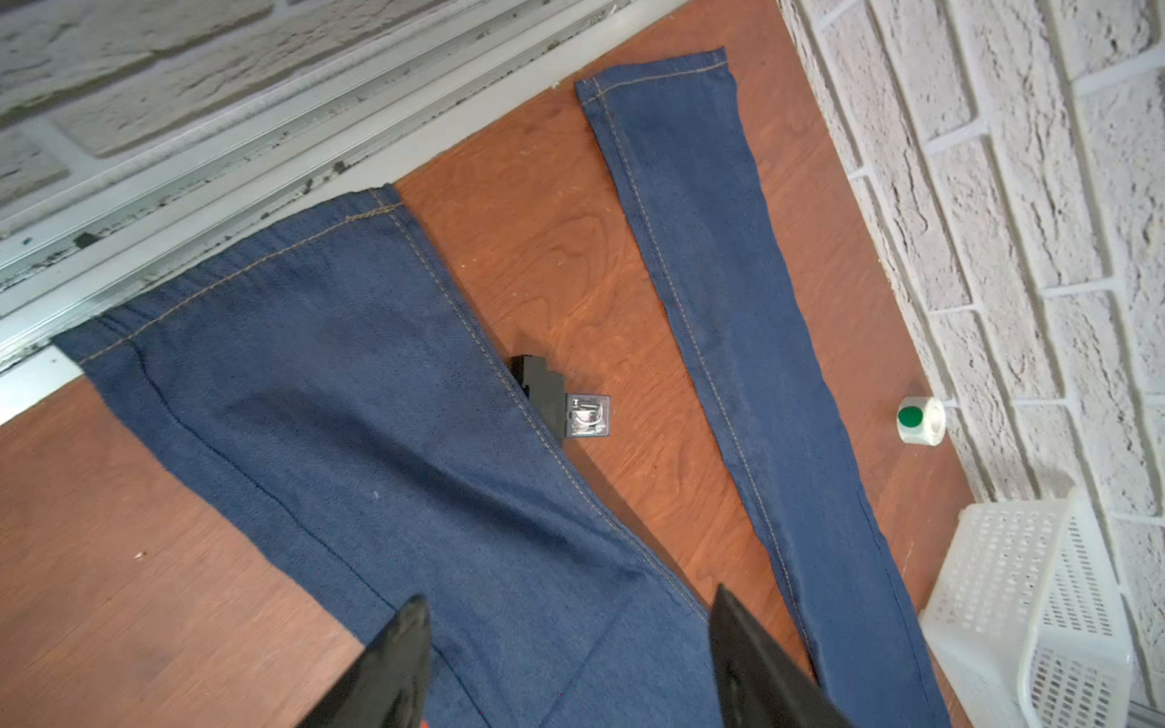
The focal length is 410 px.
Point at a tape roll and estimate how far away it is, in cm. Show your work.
Pixel: (920, 411)
Opposite edges: (896, 420), (945, 422)
Span in pixels = sqrt((945 - 896)**2 + (422 - 420)**2) = 49 px
Actual span ~ 6.1 cm
Distance = focal length * actual span / span in pixels = 410 * 6.1 / 49 = 51.0 cm
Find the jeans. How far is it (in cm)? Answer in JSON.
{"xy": [305, 375], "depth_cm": 21.6}
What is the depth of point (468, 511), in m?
0.249
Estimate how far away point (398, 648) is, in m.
0.076
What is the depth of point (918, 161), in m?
0.414
